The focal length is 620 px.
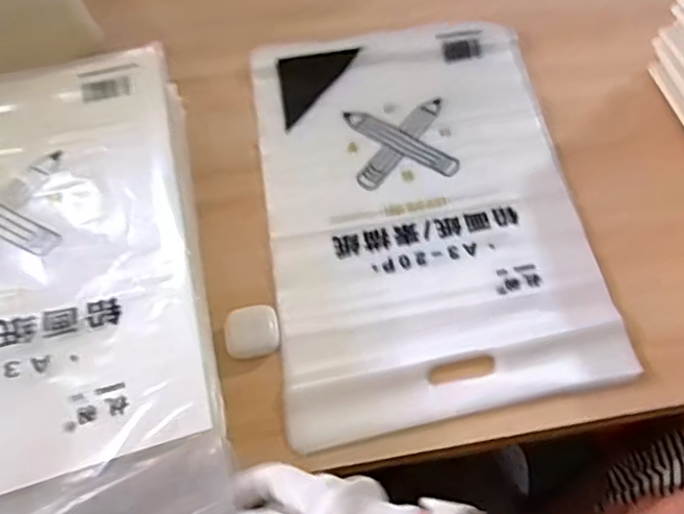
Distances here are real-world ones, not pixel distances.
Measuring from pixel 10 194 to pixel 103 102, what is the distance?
12.8 cm

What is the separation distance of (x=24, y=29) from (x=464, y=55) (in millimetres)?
530

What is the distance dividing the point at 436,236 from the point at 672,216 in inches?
10.59

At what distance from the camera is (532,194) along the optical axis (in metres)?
0.663

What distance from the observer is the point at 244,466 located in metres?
0.554

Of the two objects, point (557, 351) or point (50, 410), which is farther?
point (557, 351)

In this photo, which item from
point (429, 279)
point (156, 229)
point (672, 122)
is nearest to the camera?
point (156, 229)

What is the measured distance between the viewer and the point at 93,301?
1.764 ft

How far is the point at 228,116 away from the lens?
801 mm

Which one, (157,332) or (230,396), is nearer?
(157,332)

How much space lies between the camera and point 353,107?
753mm

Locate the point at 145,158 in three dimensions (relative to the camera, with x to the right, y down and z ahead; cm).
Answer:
(-18.3, -9.3, 61.2)

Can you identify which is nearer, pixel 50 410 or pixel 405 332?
pixel 50 410

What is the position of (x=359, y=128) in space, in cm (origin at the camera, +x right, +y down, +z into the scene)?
(2.3, -15.3, 73.7)

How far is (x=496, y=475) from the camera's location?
3.307 ft

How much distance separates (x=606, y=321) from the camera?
57.3 cm

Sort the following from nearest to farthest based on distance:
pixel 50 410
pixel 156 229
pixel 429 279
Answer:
1. pixel 50 410
2. pixel 156 229
3. pixel 429 279

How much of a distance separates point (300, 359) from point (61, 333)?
0.653 feet

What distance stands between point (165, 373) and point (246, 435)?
0.106 meters

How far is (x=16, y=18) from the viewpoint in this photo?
76.6 cm

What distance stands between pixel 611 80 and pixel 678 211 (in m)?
0.215

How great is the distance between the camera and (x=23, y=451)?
0.479 m

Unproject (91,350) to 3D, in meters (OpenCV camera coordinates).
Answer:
(-0.194, 0.073, 0.520)
